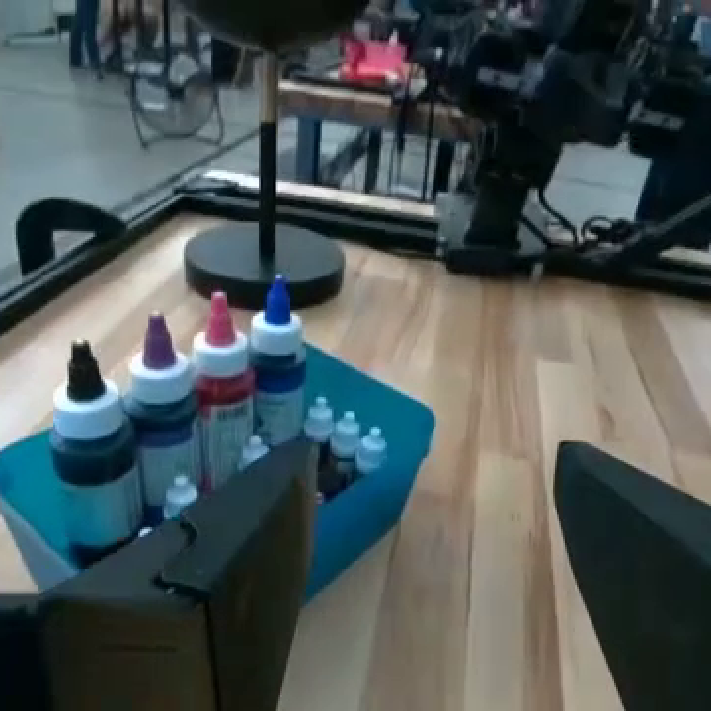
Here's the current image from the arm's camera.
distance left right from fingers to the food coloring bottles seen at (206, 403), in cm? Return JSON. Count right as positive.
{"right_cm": -10.4}

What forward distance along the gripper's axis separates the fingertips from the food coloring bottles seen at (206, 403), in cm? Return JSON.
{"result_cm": 20.1}

